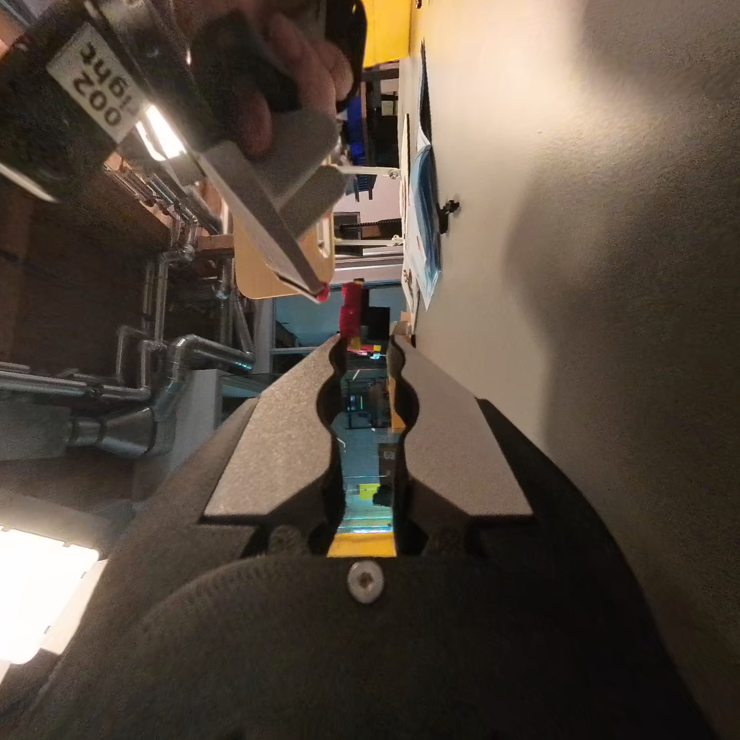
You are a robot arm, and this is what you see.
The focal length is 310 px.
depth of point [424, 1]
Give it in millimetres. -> 320
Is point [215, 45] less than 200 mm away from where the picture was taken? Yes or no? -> yes
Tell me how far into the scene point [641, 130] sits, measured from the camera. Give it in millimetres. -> 62
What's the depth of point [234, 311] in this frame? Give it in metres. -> 3.877
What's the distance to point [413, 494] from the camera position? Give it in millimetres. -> 71
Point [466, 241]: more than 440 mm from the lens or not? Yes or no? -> no
